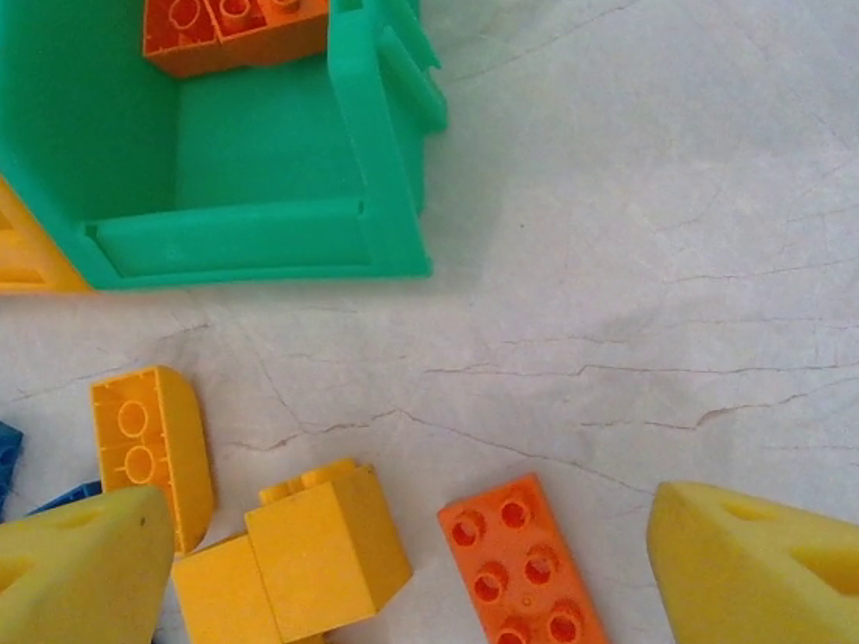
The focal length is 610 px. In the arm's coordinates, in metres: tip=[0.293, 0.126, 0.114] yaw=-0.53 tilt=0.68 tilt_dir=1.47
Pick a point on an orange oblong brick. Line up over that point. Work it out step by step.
Orange oblong brick: at (523, 571)
Spot straight below the gripper: (514, 445)
Error right in the picture ≈ 0.004 m
Error up in the picture ≈ -0.034 m
Picture right, in the arm's axes = (cos(yaw), sin(yaw)) = (cos(-0.53), sin(-0.53)) = (0.863, -0.506)
Picture up, in the arm's axes = (-sin(yaw), cos(yaw)) = (0.506, 0.863)
Move = error right × picture right + error up × picture up = 0.004 × (0.863, -0.506) + (-0.034) × (0.506, 0.863) = (-0.014, -0.031) m
New position = tip + move = (0.293, 0.126) + (-0.014, -0.031) = (0.279, 0.095) m
Distance to move = √((-0.014)² + (-0.031)²) = 0.034 m
Already lined up (within 0.02 m)? 0.034 ≥ 0.02, so no
